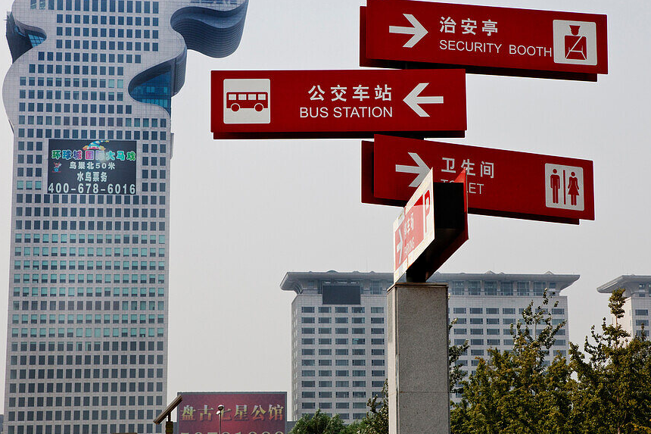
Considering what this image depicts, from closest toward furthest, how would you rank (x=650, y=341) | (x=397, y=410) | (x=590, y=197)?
(x=397, y=410), (x=590, y=197), (x=650, y=341)

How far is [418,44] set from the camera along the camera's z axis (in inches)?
739

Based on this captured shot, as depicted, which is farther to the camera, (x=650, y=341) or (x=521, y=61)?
(x=650, y=341)

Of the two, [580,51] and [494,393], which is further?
[494,393]

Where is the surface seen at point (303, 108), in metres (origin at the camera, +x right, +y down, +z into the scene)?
(-0.41, -1.98, 18.42)

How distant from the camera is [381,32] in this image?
18630 millimetres

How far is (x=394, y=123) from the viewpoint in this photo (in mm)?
18308

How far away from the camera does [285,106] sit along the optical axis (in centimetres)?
1848

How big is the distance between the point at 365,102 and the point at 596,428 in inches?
932

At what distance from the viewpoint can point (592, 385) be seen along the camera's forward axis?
129ft

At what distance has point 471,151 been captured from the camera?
60.8 ft

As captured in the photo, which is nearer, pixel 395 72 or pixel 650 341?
pixel 395 72

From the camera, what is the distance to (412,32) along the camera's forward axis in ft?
61.6

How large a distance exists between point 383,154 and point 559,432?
76.7 feet

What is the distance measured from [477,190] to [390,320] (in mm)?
3008

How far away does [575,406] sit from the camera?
126 feet

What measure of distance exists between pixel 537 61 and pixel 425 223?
549 cm

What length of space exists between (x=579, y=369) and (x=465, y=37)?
929 inches

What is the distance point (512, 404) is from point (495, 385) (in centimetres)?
193

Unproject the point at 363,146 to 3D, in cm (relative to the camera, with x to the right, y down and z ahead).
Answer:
(69, -127, 1808)

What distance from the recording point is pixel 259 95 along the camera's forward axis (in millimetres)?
18551

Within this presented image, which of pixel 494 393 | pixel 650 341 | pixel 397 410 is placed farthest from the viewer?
pixel 650 341

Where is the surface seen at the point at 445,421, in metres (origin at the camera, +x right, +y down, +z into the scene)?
(1.95, 3.32, 16.37)
